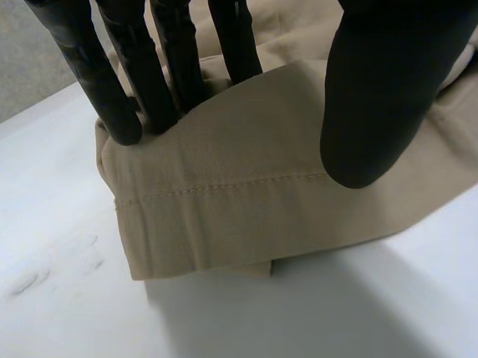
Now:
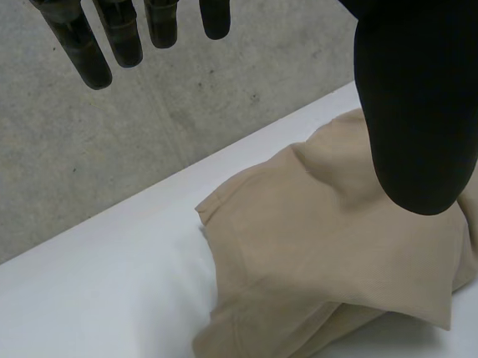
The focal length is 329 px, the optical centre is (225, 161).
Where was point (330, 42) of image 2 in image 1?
out of view
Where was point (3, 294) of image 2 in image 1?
[23, 133]
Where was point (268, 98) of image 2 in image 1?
out of view
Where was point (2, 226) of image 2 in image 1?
[9, 78]
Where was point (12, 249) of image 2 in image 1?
[23, 101]
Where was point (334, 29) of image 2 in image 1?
out of view
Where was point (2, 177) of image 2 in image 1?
out of view
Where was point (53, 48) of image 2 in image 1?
out of view
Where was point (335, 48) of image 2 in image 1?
out of view
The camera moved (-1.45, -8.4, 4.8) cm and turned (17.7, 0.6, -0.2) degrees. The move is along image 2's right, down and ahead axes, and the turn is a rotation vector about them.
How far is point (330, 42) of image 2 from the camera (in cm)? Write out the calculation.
In image 1: out of view, so can't triangulate
Depth: about 84.0 cm
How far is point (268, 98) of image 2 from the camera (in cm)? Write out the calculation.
In image 1: out of view, so can't triangulate
Depth: about 79.0 cm
